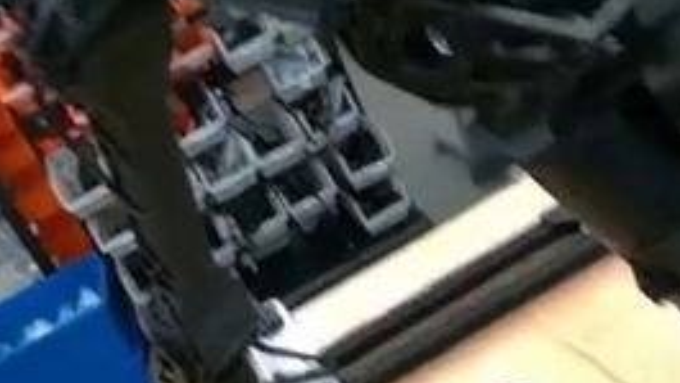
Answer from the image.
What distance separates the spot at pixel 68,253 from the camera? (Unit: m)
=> around 2.60 m
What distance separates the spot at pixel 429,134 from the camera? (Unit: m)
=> around 3.23 m
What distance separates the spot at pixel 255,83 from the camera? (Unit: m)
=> around 2.27 m
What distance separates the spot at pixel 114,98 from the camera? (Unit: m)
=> around 0.46 m
